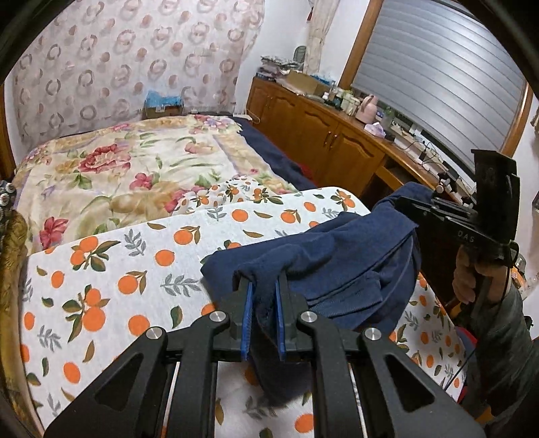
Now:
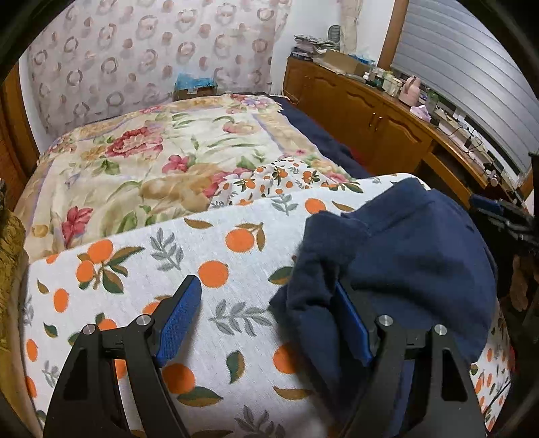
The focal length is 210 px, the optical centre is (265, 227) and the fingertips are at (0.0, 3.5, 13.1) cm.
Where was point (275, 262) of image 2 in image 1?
[205, 251]
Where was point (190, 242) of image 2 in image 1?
[150, 237]
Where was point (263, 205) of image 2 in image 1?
[201, 214]
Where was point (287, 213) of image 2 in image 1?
[217, 220]
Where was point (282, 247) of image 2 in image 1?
[211, 242]
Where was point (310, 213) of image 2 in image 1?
[235, 219]
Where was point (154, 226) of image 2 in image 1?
[127, 227]
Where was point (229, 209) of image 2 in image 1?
[177, 216]
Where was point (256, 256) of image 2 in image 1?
[192, 247]
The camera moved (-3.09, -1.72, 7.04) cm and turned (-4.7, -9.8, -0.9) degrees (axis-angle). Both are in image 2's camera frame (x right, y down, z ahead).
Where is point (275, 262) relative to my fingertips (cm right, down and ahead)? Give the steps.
Same point in image 1: (205, 251)
Lens distortion: small
Without the rotation = (205, 251) rotated by (4.7, 9.8, 0.9) degrees = (242, 232)
Disparity in x = 242 − 275 = -33 px
Pixels from centre = 242 − 265 = -23 px
Depth = (focal length × move right − pixels from centre × move ahead) / disparity = (210 × (-3.09) − (-23) × 7.04) / (-33) = (-648.9 − (-161.92)) / (-33) = -486.98 / (-33) = 14.8 cm
Right of the camera ≈ 0.8 cm
Down from the camera ≈ 2.6 cm
Offset = (right, down, depth) − fingertips = (0.8, 2.6, 14.8) − (0.0, 3.5, 13.1) = (0.8, -0.9, 1.7) cm
Would the fingertips close on that exact spot? no
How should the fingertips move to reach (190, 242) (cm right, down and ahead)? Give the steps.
Same point in image 1: (150, 237)
Lens distortion: too large to triangulate
Depth by eye ≈ 13.8 cm
Right of the camera ≈ -5.2 cm
Down from the camera ≈ 1.0 cm
Offset = (right, down, depth) − fingertips = (-5.2, 1.0, 13.8) − (0.0, 3.5, 13.1) = (-5.2, -2.5, 0.7) cm
Would the fingertips close on that exact spot? no
